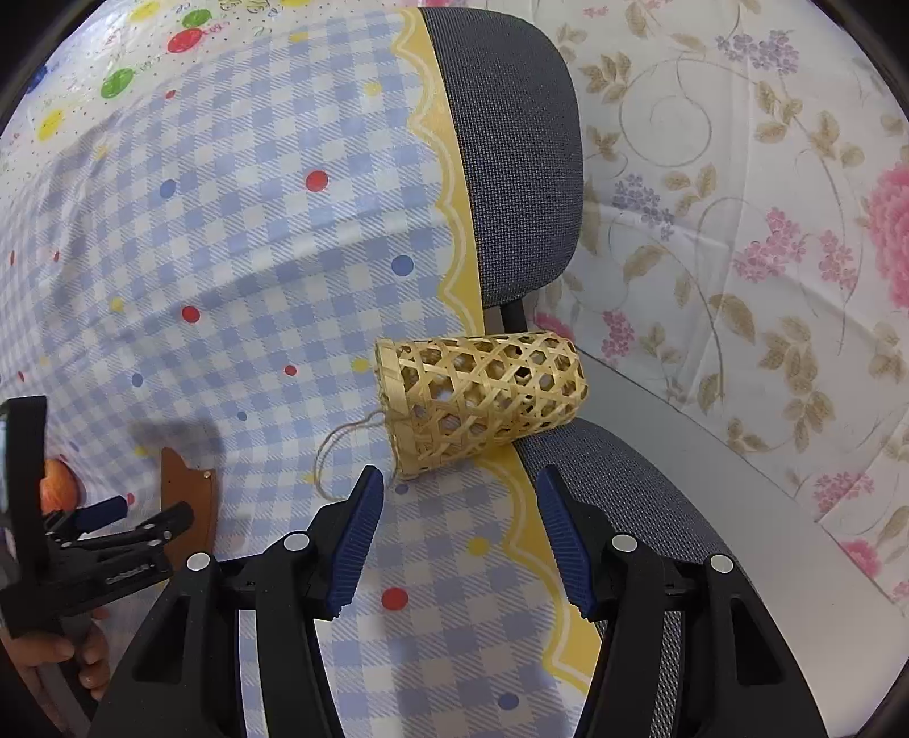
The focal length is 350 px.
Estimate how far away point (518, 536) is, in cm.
19.1
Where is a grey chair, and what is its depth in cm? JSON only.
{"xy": [511, 170], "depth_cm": 20.5}
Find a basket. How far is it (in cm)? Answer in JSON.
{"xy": [482, 398], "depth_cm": 20.4}
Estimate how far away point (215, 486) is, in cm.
22.2
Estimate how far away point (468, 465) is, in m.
0.240
